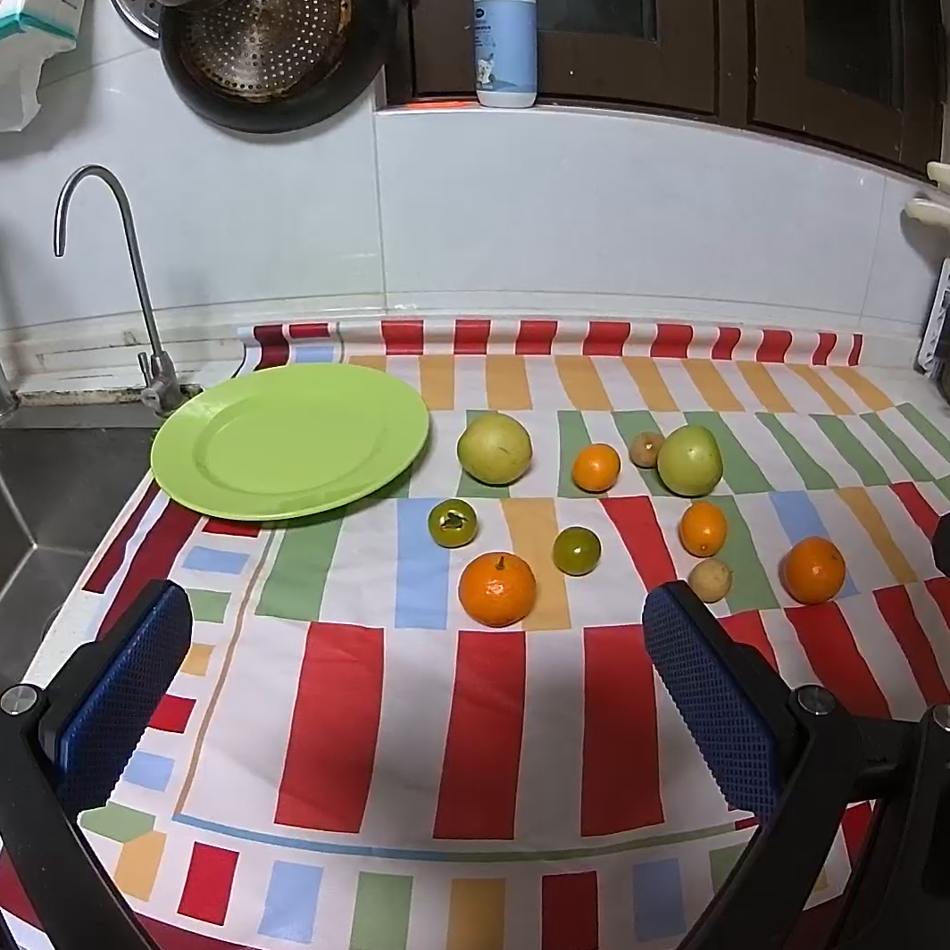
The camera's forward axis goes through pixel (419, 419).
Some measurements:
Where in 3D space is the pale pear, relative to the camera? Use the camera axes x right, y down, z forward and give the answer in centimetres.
(5.1, 1.3, 36.1)
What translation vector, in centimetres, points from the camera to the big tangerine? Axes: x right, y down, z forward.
(4.1, 8.2, 26.7)
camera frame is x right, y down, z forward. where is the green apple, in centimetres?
(18.4, 2.0, 33.8)
